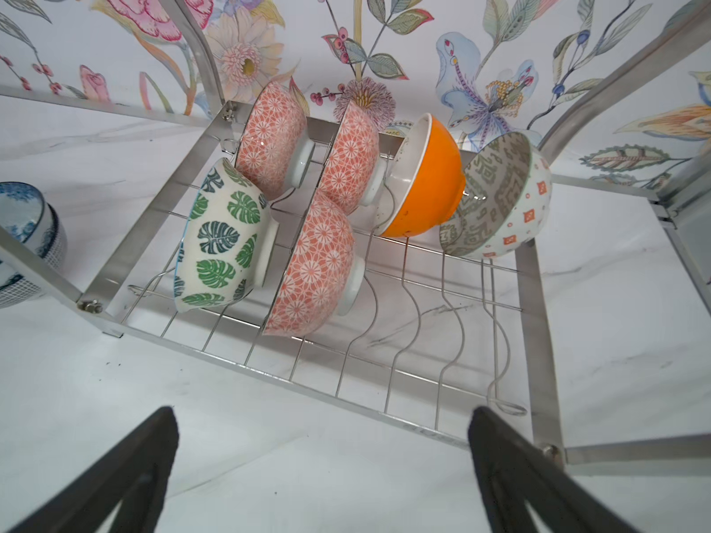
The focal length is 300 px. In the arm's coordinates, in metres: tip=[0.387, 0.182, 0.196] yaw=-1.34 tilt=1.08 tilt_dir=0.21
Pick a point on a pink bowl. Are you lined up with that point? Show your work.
Pink bowl: at (321, 282)
Spot straight below the gripper: (316, 461)
Gap right in the image ≈ 0.000 m
Gap up in the image ≈ 0.084 m
Image right, in the arm's axes = (cos(yaw), sin(yaw)) = (cos(-1.34), sin(-1.34)) = (0.229, -0.973)
Image up, in the arm's axes = (-sin(yaw), cos(yaw)) = (0.973, 0.229)
Move = gap right × image right + gap up × image up = 0.000 × (0.229, -0.973) + 0.084 × (0.973, 0.229) = (0.082, 0.019) m
Target = tip + move = (0.387, 0.182) + (0.082, 0.019) = (0.469, 0.201) m
Distance to move = √(0.082² + 0.019²) = 0.084 m
Lined up (within 0.02 m)? 0.084 ≥ 0.02, so no
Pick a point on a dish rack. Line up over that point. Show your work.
Dish rack: at (413, 359)
Spot straight below the gripper: (316, 461)
Gap right in the image ≈ 0.092 m
Gap up in the image ≈ 0.077 m
Image right, in the arm's axes = (cos(yaw), sin(yaw)) = (cos(-1.34), sin(-1.34)) = (0.229, -0.973)
Image up, in the arm's axes = (-sin(yaw), cos(yaw)) = (0.973, 0.229)
Move = gap right × image right + gap up × image up = 0.092 × (0.229, -0.973) + 0.077 × (0.973, 0.229) = (0.096, -0.072) m
Target = tip + move = (0.387, 0.182) + (0.096, -0.072) = (0.483, 0.110) m
Distance to move = √(0.096² + (-0.072)²) = 0.120 m
Lined up already (within 0.02 m)? 0.120 ≥ 0.02, so no
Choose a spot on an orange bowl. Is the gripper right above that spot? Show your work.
Orange bowl: at (425, 182)
Spot straight below the gripper: (316, 461)
Gap right in the image ≈ 0.084 m
Gap up in the image ≈ 0.173 m
Image right, in the arm's axes = (cos(yaw), sin(yaw)) = (cos(-1.34), sin(-1.34)) = (0.229, -0.973)
Image up, in the arm's axes = (-sin(yaw), cos(yaw)) = (0.973, 0.229)
Move = gap right × image right + gap up × image up = 0.084 × (0.229, -0.973) + 0.173 × (0.973, 0.229) = (0.188, -0.042) m
Target = tip + move = (0.387, 0.182) + (0.188, -0.042) = (0.575, 0.140) m
Distance to move = √(0.188² + (-0.042)²) = 0.193 m
Lined up (within 0.02 m)? 0.193 ≥ 0.02, so no
